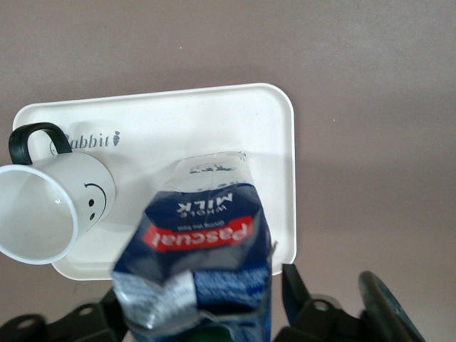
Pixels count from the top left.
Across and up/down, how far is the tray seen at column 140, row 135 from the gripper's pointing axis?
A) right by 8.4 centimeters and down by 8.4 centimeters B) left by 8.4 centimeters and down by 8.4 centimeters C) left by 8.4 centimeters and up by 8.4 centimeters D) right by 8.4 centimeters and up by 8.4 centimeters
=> C
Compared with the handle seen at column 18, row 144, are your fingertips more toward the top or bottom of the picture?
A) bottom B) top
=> A
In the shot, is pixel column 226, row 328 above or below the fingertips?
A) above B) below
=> B
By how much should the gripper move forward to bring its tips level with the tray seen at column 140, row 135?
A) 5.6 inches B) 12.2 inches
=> A
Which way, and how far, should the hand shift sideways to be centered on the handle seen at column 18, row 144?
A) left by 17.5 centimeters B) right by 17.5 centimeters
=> A
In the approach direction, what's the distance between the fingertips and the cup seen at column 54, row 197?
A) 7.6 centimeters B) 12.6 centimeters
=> B
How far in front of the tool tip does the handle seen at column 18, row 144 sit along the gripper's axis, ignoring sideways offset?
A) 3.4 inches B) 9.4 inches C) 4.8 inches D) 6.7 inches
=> A
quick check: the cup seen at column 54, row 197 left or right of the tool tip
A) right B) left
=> B
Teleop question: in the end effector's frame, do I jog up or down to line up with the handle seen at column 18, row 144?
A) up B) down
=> A
